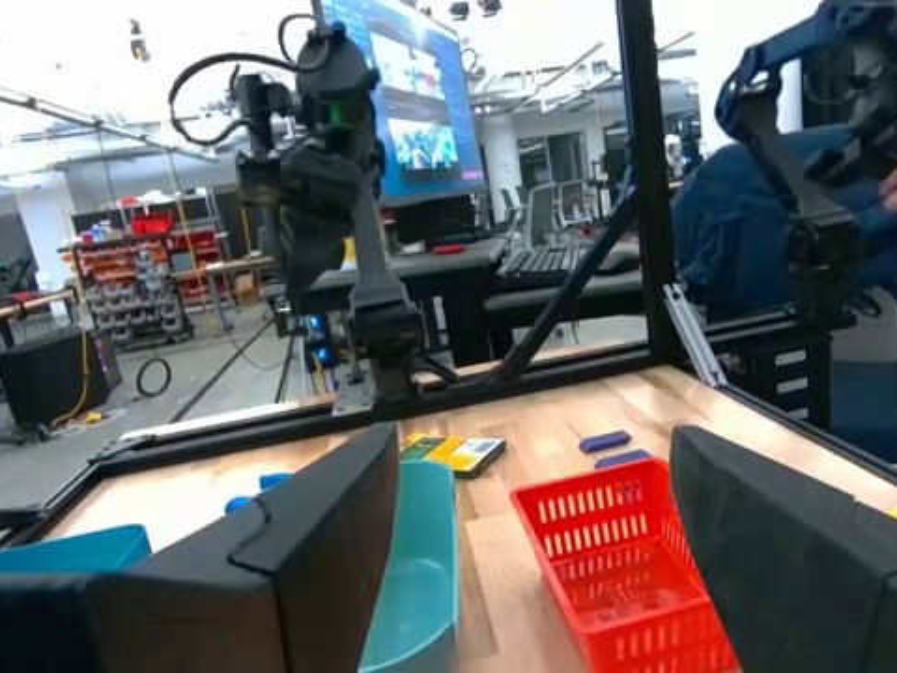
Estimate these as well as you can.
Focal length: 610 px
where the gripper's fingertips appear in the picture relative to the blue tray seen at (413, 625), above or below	Above.
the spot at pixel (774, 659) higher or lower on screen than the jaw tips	Lower.
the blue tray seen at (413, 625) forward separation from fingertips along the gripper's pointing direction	0.190 meters.
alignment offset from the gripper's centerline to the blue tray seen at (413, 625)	0.051 meters to the left / 0.232 meters down.
